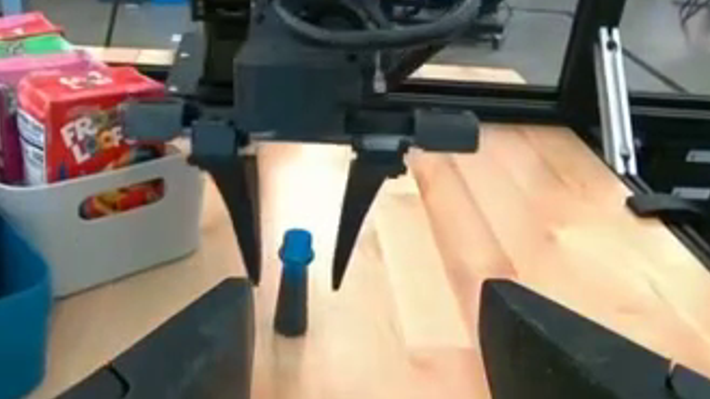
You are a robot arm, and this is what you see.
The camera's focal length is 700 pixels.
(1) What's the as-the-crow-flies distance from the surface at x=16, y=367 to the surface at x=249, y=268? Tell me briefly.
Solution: 13 cm
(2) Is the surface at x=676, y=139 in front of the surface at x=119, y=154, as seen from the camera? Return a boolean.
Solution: False
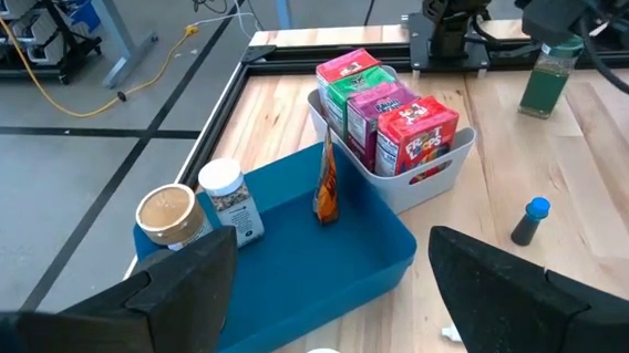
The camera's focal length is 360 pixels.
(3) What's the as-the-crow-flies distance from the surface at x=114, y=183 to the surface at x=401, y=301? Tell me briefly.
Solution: 179 cm
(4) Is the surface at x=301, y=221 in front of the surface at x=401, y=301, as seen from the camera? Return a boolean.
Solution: False
